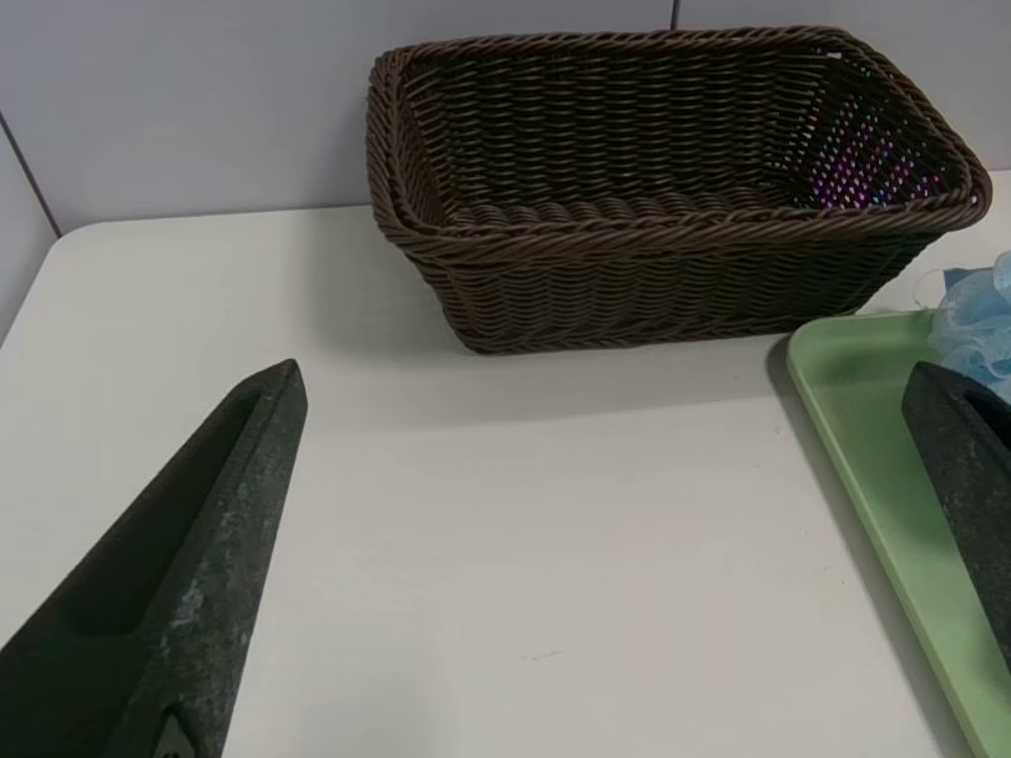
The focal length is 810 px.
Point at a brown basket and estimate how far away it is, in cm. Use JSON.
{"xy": [670, 185], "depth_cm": 53.7}
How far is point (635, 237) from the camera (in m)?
0.349
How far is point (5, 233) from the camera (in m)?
0.475
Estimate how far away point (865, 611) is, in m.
0.333
